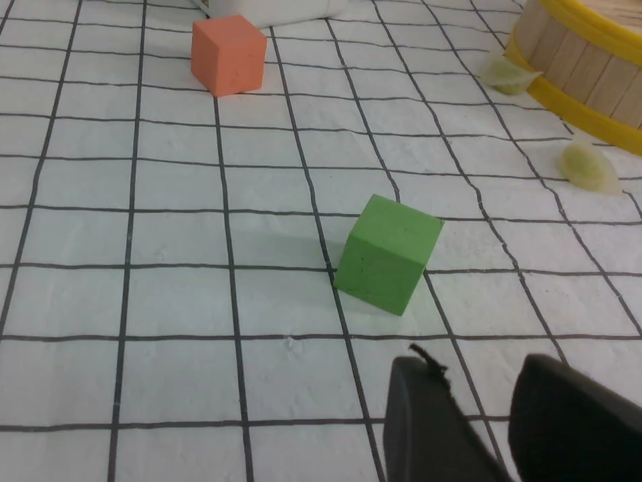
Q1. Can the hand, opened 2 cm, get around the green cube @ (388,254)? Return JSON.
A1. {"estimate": false}

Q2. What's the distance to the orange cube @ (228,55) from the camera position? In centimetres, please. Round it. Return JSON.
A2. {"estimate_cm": 37}

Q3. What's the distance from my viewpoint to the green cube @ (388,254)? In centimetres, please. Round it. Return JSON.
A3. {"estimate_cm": 25}

